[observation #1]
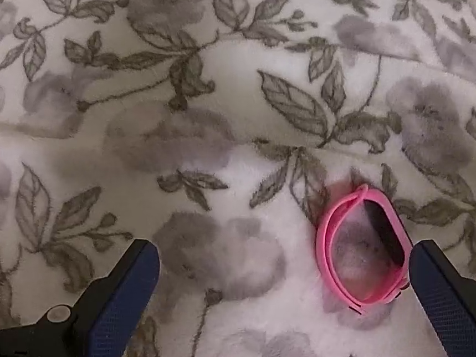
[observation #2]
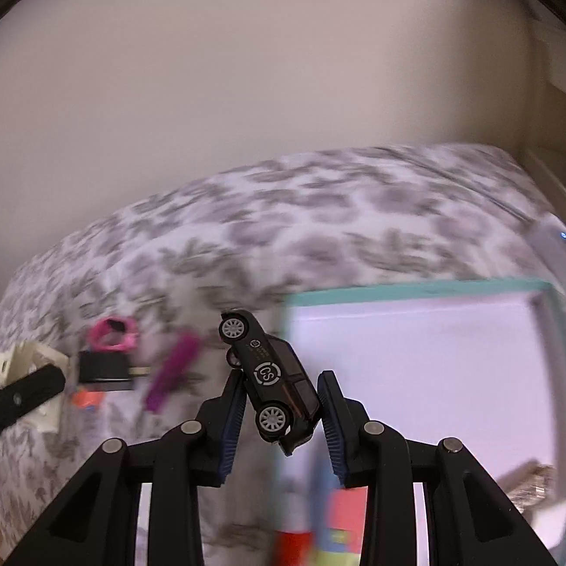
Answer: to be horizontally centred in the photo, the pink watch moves right.
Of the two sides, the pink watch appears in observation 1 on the right.
